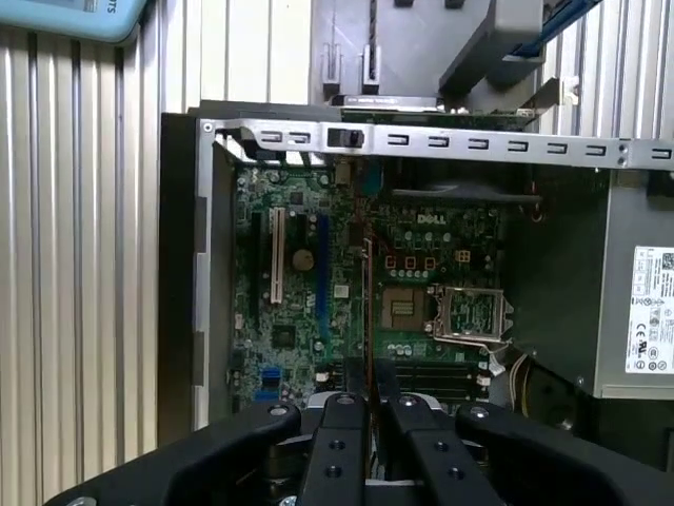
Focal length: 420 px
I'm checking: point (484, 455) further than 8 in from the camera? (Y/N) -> N
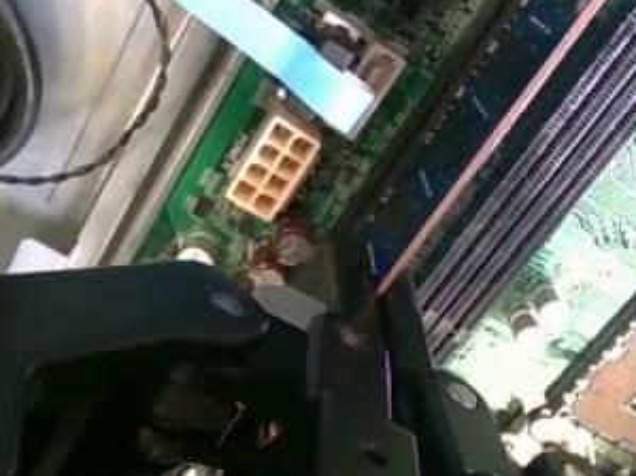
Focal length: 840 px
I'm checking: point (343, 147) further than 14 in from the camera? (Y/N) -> N
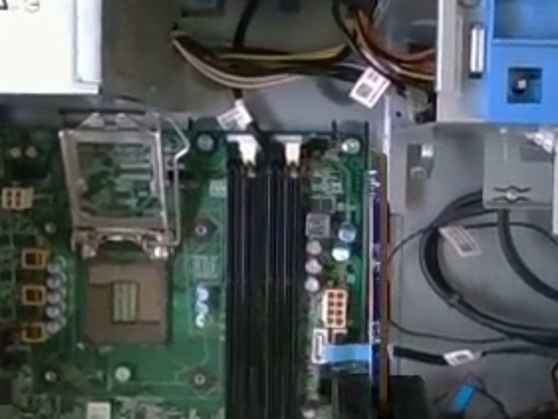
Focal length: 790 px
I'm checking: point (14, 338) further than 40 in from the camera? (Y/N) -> N
